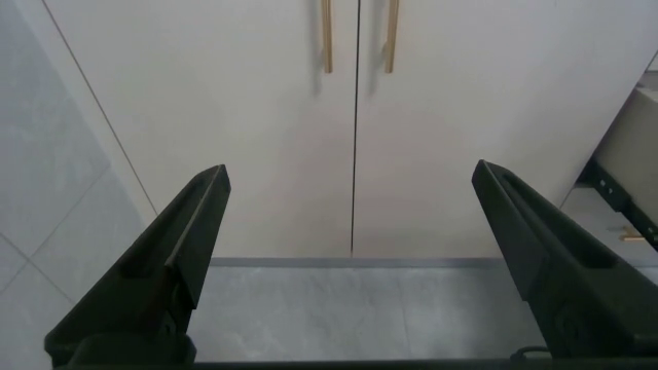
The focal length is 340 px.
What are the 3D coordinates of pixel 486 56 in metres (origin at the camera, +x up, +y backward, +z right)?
(0.176, -0.442, 0.213)

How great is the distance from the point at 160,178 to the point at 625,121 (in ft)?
2.498

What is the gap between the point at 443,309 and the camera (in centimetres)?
77.5

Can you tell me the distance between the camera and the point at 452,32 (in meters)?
0.422

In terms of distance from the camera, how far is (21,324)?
0.434 metres

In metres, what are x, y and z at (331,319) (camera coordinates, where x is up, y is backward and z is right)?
(-0.298, -0.765, 0.012)

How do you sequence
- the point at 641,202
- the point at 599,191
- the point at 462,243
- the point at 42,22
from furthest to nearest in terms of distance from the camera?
1. the point at 462,243
2. the point at 599,191
3. the point at 641,202
4. the point at 42,22

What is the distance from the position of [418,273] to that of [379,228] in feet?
0.794

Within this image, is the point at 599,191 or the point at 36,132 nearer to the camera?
the point at 36,132

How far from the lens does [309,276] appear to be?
0.844 metres

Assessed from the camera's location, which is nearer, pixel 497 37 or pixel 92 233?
pixel 497 37

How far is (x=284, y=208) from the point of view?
0.646m

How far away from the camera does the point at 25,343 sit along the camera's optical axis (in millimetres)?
439

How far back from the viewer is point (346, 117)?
0.509 m

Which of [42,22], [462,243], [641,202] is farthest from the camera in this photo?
[462,243]

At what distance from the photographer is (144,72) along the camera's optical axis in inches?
18.24

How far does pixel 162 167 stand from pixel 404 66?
427 mm

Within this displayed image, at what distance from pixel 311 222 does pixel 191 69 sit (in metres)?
0.351

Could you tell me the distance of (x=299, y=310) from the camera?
30.73 inches

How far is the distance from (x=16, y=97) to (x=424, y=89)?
20.92 inches

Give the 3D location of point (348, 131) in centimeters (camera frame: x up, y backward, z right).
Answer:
(9.0, -52.5, 3.3)

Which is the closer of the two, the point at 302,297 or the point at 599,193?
the point at 599,193

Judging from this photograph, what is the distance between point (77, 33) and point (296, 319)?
0.653m
